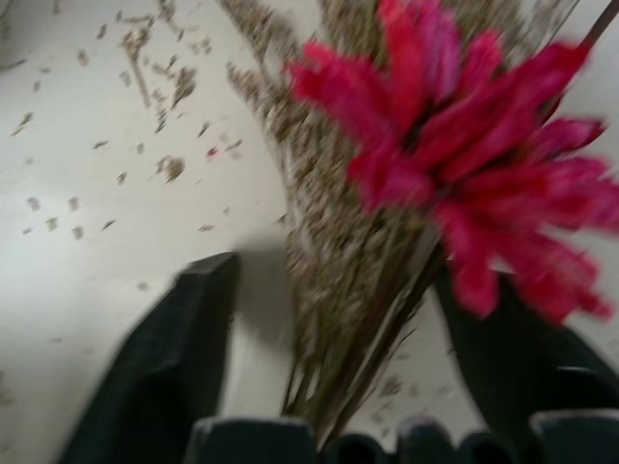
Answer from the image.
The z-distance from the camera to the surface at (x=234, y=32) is 108 mm.
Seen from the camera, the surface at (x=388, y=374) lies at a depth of 103 mm.
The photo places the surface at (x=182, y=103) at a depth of 110 mm.
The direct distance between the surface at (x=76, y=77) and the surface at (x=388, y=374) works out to 122 mm.
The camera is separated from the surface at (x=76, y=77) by 110 mm.
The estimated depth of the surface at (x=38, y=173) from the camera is 107 mm.
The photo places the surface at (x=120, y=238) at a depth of 107 mm.
